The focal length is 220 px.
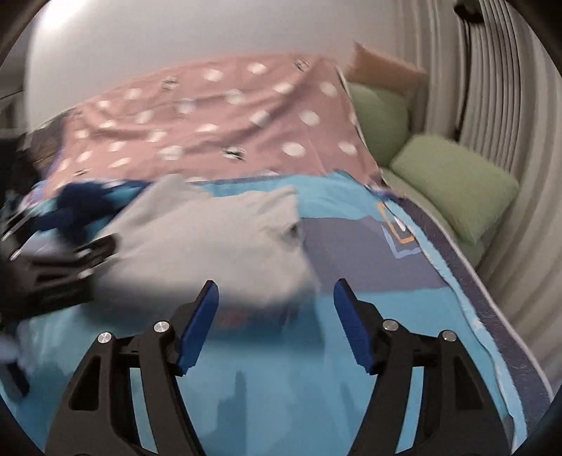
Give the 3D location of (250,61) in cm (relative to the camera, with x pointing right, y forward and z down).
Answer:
(-12.1, 76.7, -75.9)

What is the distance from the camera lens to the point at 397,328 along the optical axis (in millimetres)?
67

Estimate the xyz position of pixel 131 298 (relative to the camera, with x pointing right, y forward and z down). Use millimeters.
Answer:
(-115, 136, 55)

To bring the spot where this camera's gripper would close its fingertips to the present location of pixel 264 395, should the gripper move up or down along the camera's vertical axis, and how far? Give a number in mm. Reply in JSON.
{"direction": "down", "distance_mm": 79}

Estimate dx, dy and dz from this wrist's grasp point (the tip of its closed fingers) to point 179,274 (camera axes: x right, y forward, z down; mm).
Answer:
(-75, 20, -2)

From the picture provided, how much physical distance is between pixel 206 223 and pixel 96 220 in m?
0.189

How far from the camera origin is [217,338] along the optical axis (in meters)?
0.150

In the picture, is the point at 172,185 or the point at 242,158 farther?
the point at 242,158

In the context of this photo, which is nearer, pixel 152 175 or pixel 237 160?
pixel 152 175

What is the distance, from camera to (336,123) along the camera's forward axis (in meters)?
0.772

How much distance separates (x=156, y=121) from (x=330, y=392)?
978 millimetres

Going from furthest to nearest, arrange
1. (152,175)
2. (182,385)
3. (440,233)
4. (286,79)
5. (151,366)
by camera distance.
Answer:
(286,79) → (152,175) → (440,233) → (182,385) → (151,366)

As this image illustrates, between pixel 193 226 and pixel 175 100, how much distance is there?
2.707 feet

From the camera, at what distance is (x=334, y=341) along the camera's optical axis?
16.4 centimetres

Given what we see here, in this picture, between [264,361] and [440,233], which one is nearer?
[264,361]

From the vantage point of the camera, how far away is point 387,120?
0.844 m

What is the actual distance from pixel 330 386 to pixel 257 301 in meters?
0.088

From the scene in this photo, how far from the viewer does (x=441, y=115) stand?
2.406 feet

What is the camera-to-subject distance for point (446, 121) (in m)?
0.723

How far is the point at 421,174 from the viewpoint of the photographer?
26.62 inches

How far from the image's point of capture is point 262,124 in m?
0.721

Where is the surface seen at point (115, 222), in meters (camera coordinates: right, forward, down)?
(-0.184, 0.196, -0.007)

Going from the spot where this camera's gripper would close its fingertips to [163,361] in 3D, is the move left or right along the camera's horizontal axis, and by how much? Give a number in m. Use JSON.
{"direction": "left", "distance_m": 0.038}

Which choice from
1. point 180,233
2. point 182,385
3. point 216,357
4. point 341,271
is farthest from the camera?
point 341,271

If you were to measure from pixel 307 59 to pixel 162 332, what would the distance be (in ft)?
3.673

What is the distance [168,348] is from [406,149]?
1.051m

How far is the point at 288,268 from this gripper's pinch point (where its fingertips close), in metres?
0.035
